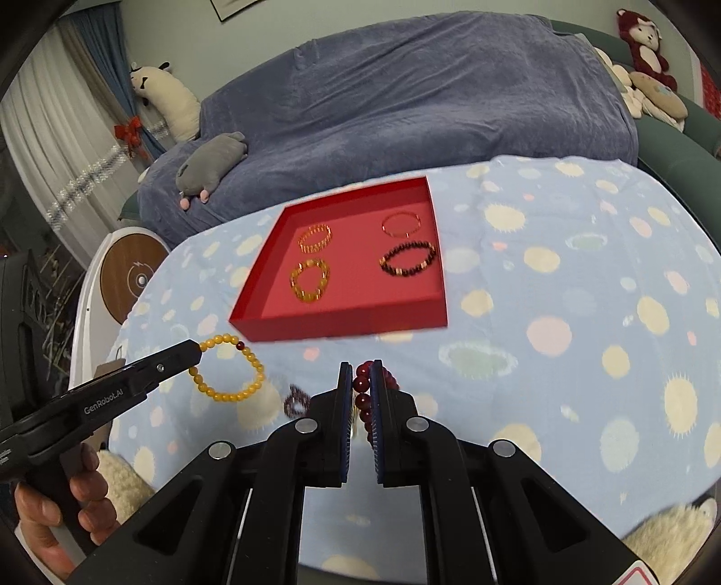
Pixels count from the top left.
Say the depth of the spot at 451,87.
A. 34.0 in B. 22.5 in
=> A
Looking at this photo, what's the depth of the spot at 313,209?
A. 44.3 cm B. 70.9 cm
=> A
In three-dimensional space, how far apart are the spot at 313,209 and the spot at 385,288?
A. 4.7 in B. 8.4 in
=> B
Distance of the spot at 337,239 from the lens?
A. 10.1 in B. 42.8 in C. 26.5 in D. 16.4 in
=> D
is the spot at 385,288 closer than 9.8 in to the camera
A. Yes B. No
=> B
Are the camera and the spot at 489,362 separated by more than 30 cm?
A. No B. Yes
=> A
